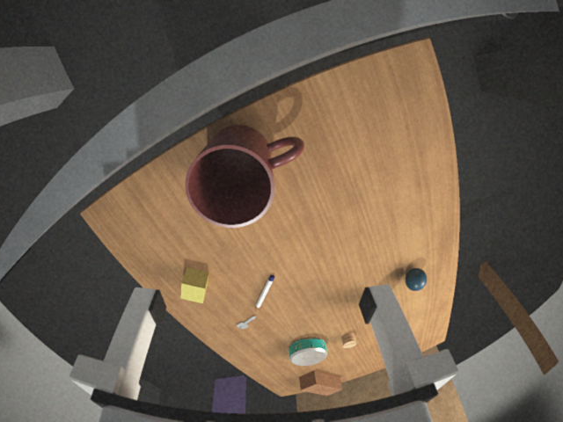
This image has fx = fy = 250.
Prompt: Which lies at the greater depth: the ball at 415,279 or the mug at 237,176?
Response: Looks like the ball.

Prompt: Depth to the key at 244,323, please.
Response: Close to 452 millimeters.

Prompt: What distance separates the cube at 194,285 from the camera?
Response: That's 351 millimeters.

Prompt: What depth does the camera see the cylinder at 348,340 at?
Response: The depth is 483 millimeters.

